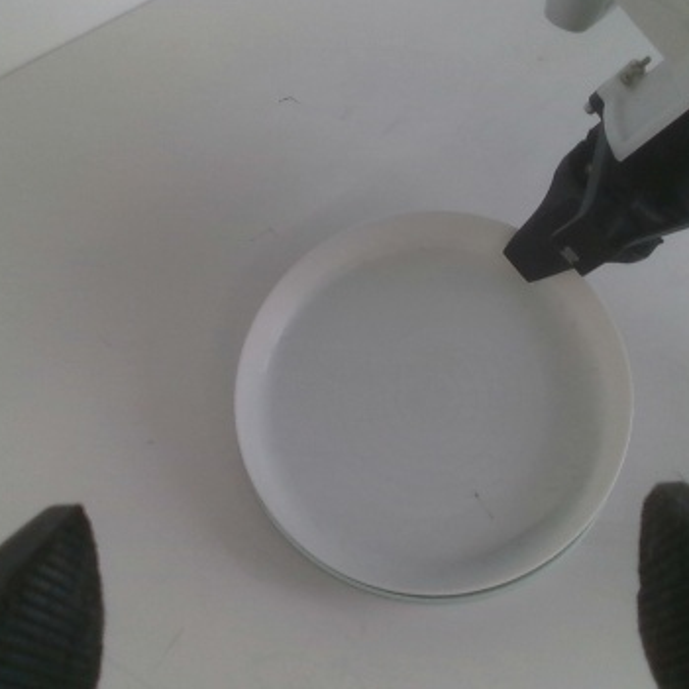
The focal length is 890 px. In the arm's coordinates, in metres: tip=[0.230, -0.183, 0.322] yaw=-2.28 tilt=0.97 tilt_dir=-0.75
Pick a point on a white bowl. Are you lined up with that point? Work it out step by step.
White bowl: pixel (436, 407)
Spot straight below the gripper: below the picture
Error right in the picture ≈ 0.058 m
Error up in the picture ≈ 0.193 m
Picture right, in the arm's axes = (cos(yaw), sin(yaw)) = (cos(-2.28), sin(-2.28)) = (-0.651, -0.759)
Picture up, in the arm's axes = (-sin(yaw), cos(yaw)) = (0.759, -0.651)
Move = error right · picture right + error up · picture up = 0.058 · (-0.651, -0.759) + 0.193 · (0.759, -0.651) = (0.109, -0.170) m
Goal = tip + move = (0.230, -0.183) + (0.109, -0.170) = (0.339, -0.353) m
Distance to move = √(0.109² + (-0.170)²) = 0.202 m
Lined up (within 0.02 m)? 0.202 ≥ 0.02, so no
